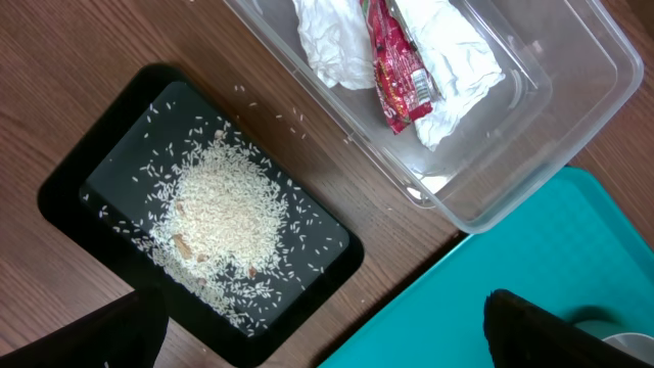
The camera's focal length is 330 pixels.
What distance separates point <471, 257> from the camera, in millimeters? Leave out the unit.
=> 377
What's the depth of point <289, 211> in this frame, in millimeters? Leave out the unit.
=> 354
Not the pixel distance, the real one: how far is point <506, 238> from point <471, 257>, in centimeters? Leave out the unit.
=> 4.5
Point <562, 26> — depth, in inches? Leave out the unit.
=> 11.0
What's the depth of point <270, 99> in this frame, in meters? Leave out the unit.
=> 0.340
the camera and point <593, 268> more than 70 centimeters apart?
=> nope
